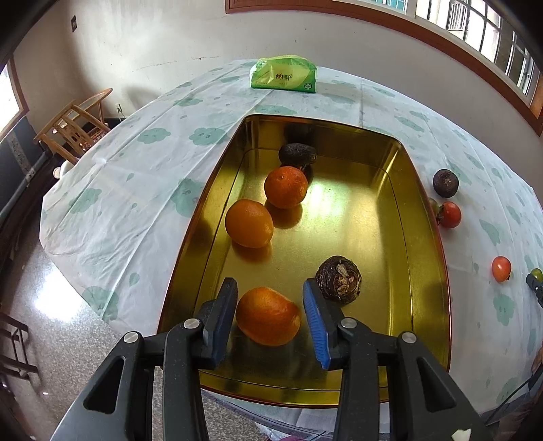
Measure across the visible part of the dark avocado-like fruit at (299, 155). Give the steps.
Real size ≈ 3.8 cm
Edge pixels: (278, 151), (315, 159)
Size in pixels = √((315 - 278)² + (159 - 151)²) = 38 px
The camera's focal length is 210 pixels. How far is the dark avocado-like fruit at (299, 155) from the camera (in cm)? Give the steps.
Depth = focal length · real size / size in pixels = 210 · 3.8 / 38 = 21.0 cm
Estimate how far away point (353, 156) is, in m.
0.22
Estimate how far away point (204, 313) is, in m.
0.09
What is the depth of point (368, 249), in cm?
17.1
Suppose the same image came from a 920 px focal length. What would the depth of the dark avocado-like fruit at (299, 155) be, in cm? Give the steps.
Depth = focal length · real size / size in pixels = 920 · 3.8 / 38 = 92.0 cm
